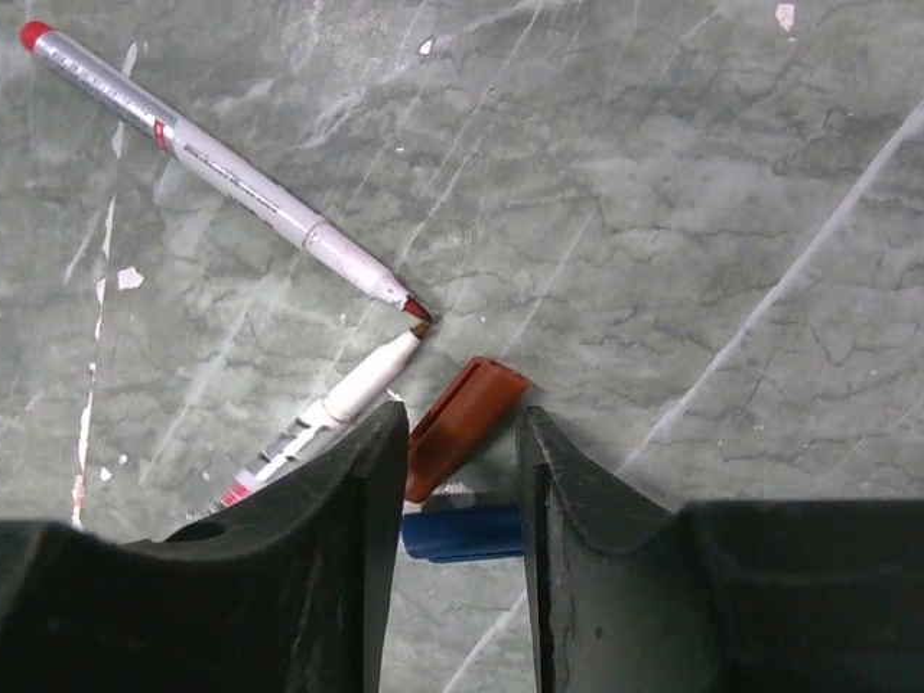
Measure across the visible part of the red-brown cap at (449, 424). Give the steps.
Real size ≈ 1.4 cm
Edge pixels: (431, 409), (475, 446)
Apparent size = √((475 − 431)² + (446 − 409)²) = 57 px
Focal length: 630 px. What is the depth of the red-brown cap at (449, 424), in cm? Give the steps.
Depth = focal length × real size ÷ apparent size = 630 × 1.4 ÷ 57 = 15.5 cm
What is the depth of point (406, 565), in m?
0.166
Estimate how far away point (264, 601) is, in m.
0.062
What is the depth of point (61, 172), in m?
0.178
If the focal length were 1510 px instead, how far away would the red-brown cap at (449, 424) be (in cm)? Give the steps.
Depth = focal length × real size ÷ apparent size = 1510 × 1.4 ÷ 57 = 37.1 cm
